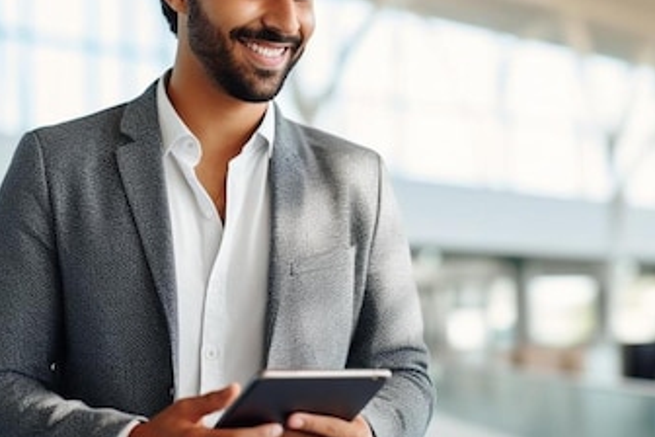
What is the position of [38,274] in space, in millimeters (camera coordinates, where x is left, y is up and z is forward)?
(510, -99, 1959)

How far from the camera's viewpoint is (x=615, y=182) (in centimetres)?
3364

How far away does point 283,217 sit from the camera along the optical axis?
2.06 metres

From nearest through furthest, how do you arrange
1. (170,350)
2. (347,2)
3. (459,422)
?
(170,350)
(459,422)
(347,2)

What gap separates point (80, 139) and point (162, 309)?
391 millimetres

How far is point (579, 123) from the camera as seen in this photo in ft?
115

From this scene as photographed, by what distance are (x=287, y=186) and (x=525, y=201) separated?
97.1 ft

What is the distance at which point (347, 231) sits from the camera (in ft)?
6.98

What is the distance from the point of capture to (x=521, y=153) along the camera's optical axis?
33210 millimetres

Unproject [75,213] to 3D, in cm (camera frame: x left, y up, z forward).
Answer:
(46, 1, 201)

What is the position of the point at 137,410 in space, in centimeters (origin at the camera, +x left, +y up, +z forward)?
(34, -34, 195)

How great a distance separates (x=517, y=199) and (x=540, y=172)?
285cm

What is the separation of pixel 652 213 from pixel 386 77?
1066 centimetres

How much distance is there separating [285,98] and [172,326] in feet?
75.1

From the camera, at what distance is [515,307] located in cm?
3311

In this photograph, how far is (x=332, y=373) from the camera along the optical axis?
1649 millimetres

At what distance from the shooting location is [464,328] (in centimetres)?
3250

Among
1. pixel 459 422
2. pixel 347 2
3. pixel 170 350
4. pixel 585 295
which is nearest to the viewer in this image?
pixel 170 350

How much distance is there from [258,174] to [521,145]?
31791 mm

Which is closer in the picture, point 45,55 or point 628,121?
point 45,55

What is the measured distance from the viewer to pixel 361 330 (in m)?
2.18

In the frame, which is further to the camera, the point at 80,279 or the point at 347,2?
the point at 347,2

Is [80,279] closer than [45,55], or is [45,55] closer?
[80,279]
